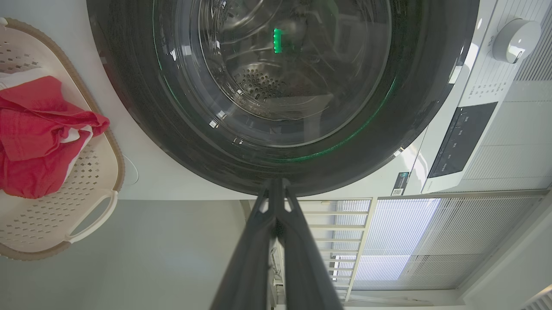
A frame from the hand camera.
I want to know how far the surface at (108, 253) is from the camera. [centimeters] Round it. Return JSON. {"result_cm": 53}
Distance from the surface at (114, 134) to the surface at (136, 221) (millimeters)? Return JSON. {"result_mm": 343}
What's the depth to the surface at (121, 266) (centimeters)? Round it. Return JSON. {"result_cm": 58}
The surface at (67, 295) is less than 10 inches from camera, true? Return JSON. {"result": false}
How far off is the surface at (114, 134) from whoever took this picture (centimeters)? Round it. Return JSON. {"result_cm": 41}
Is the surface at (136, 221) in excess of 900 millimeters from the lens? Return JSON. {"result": false}
